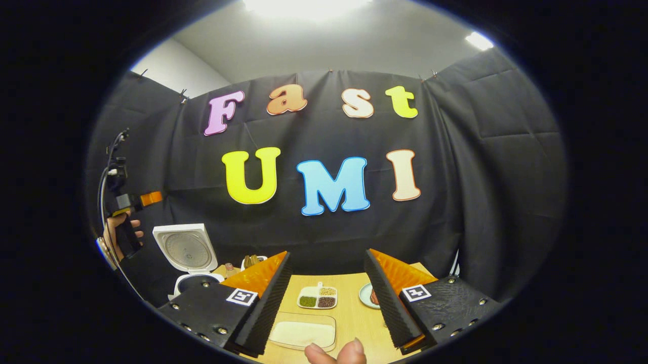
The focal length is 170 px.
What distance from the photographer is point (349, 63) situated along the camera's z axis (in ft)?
5.91

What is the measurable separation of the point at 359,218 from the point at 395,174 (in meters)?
0.32

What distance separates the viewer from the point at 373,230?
780 mm

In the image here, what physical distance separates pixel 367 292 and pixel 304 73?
4.522ft

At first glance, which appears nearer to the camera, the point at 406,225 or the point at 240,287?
the point at 240,287

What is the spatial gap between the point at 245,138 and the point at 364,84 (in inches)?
32.14

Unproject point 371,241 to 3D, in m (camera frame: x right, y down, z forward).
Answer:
(0.240, 0.332, 0.777)

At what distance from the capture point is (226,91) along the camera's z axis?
0.74 meters

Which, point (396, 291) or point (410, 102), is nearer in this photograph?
point (396, 291)

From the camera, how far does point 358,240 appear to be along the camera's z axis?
77.9 centimetres

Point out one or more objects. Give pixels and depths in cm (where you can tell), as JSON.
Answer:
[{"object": "chopstick holder", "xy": [251, 262]}, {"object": "person", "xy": [351, 355]}, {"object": "wooden table", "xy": [354, 323]}, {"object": "small plate", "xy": [367, 294], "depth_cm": 49.8}, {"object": "open rice cooker", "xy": [187, 253]}]

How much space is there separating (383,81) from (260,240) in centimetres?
136.7

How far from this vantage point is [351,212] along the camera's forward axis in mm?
785

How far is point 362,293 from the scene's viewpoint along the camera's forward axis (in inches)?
19.91

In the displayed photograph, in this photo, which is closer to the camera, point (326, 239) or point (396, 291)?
point (396, 291)

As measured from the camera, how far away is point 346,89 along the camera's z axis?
32.52 inches

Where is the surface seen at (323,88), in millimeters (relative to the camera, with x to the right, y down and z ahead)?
(-12, -658, 814)

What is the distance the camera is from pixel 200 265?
16.31 inches
